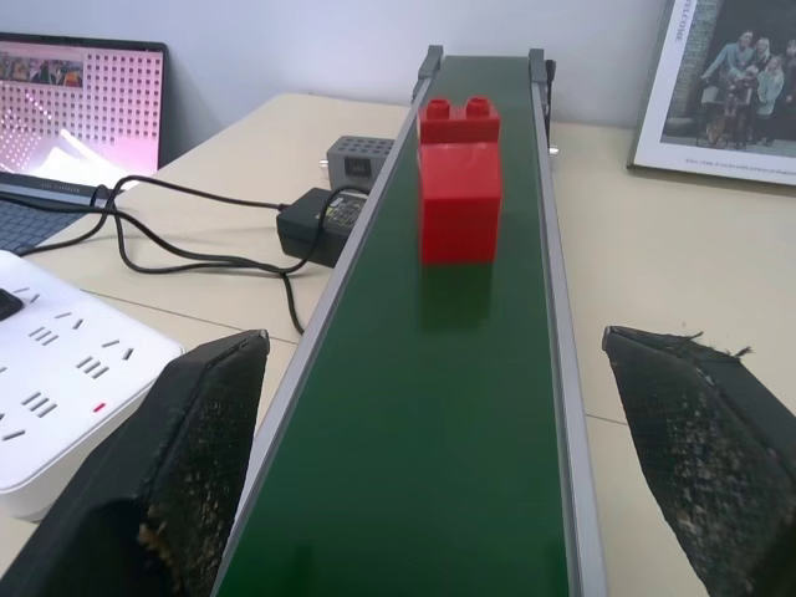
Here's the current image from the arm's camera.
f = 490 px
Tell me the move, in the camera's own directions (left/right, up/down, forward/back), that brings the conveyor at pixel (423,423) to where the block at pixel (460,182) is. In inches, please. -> right 0.7 in; up 3.3 in; forward 1.7 in
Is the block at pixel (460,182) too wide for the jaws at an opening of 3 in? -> no
